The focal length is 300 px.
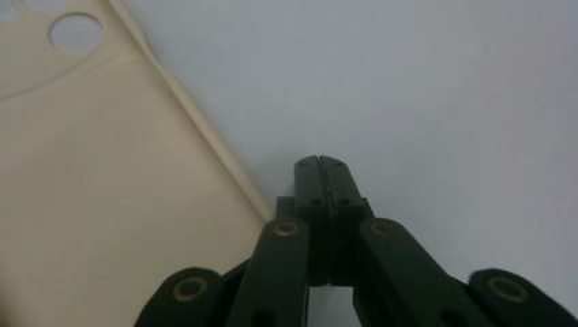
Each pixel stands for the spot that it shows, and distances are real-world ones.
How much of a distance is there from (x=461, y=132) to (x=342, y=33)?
0.073 m

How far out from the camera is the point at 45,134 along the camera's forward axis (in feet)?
0.321

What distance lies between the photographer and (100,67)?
0.366ft

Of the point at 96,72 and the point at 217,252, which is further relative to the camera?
the point at 96,72

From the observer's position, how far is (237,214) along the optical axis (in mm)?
99

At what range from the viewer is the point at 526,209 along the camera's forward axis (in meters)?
0.135

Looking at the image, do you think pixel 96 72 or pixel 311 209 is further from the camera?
pixel 96 72

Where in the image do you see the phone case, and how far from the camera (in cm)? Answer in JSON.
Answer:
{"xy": [89, 198], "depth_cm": 8.9}

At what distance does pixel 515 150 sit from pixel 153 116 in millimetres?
164

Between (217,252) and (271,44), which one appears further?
(271,44)

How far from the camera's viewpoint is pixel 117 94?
0.110 metres

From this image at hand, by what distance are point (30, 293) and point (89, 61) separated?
0.081 m

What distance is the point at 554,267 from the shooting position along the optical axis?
0.130 meters

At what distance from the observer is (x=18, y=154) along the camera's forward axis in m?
0.095

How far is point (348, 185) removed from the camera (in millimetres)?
82

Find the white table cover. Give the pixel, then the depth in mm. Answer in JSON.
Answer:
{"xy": [435, 87], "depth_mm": 142}

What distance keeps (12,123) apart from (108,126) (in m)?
0.029

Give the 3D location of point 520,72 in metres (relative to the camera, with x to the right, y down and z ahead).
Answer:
(0.123, -0.049, 0.156)

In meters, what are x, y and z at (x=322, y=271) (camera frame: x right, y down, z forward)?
(0.008, 0.027, 0.074)
